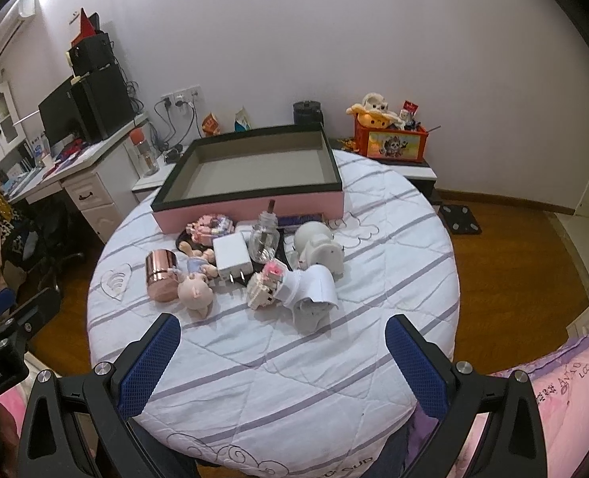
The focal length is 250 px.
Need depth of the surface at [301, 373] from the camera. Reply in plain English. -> That's 20.5 centimeters.
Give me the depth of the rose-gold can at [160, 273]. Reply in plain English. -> Looks like 25.6 centimeters.
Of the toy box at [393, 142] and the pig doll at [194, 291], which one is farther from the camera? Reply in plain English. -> Farther: the toy box
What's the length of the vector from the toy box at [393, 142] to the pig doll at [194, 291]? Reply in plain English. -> 105.3 centimeters
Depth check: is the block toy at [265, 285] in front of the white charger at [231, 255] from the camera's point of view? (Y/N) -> Y
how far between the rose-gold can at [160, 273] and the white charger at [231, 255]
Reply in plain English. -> 9.0 centimeters or so.
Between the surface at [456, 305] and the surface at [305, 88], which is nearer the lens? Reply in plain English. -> The surface at [456, 305], I think.
